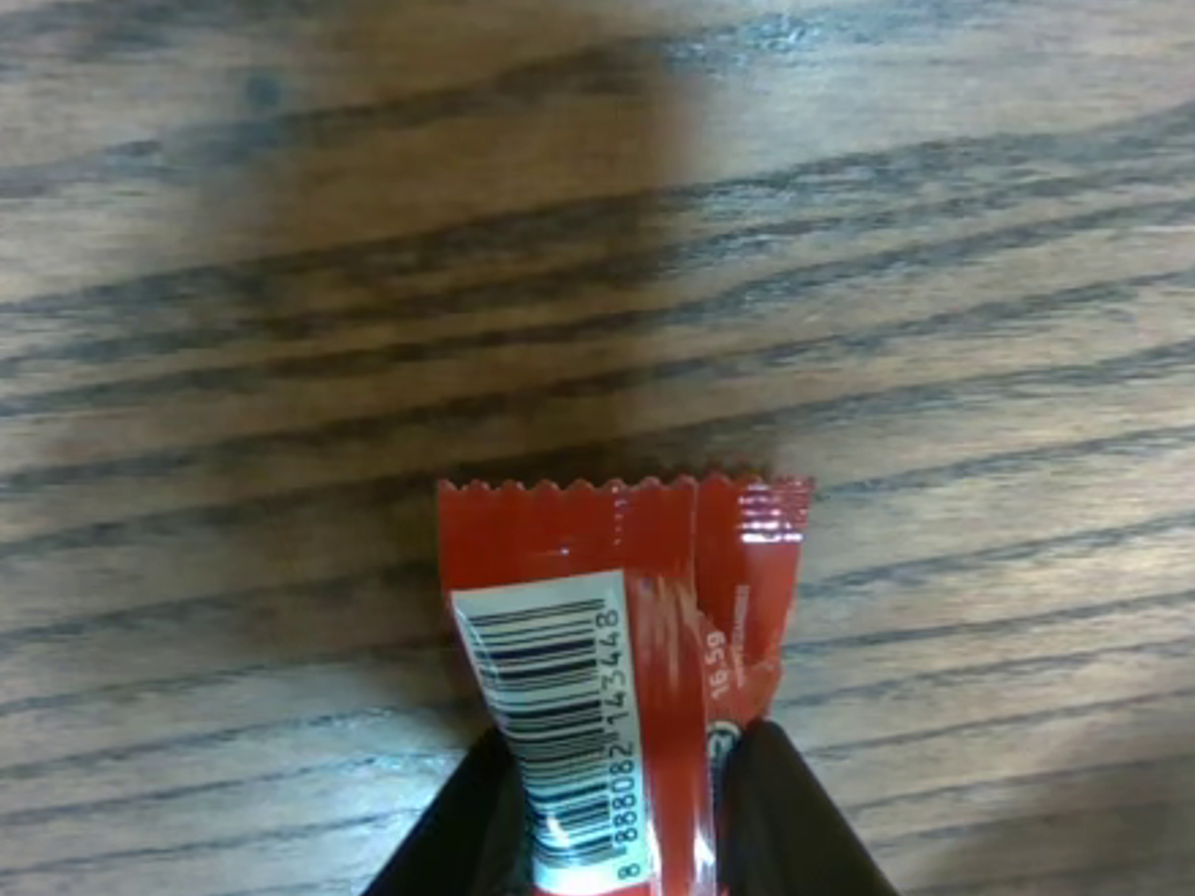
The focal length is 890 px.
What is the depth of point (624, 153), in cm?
7.5
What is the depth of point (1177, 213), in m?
0.083
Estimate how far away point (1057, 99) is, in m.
0.078
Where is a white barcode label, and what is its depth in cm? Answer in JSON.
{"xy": [543, 630], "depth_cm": 8.1}
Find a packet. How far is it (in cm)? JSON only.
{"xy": [616, 581], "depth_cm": 8.2}
